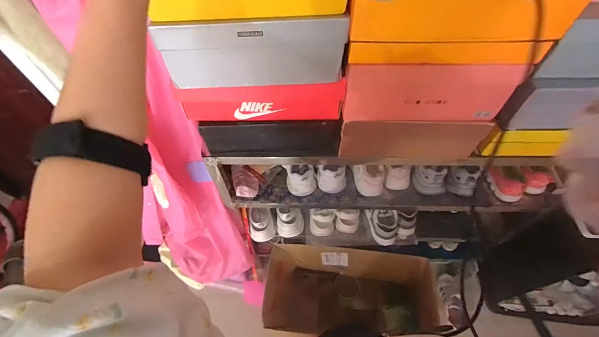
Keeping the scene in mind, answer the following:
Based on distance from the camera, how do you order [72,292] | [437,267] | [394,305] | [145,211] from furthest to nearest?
1. [437,267]
2. [394,305]
3. [145,211]
4. [72,292]

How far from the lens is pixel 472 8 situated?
1.371 ft

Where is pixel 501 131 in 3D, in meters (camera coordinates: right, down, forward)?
(0.399, -0.074, 0.617)

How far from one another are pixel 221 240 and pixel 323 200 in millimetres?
392

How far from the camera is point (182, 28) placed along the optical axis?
1.479ft

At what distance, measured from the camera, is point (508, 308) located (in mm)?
1261

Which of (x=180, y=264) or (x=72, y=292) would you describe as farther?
(x=180, y=264)

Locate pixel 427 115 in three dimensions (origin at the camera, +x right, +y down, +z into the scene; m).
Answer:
(0.243, -0.102, 0.586)

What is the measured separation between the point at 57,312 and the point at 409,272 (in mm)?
1117

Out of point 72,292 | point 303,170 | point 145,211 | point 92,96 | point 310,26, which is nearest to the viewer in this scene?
point 72,292

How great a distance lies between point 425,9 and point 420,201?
59.6 cm

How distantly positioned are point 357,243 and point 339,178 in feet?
1.143

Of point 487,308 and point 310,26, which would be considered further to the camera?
point 487,308

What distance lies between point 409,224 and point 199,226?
0.691 meters

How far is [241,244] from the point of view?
106.0cm

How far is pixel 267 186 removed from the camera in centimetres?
89.7

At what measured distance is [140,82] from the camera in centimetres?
23.3

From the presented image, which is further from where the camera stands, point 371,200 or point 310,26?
point 371,200

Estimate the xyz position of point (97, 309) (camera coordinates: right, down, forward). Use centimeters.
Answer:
(-11.2, 7.8, 16.2)

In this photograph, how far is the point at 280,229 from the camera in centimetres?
104.7

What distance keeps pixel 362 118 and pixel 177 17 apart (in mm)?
363

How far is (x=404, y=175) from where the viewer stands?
853 millimetres

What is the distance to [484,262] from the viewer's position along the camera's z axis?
4.057ft
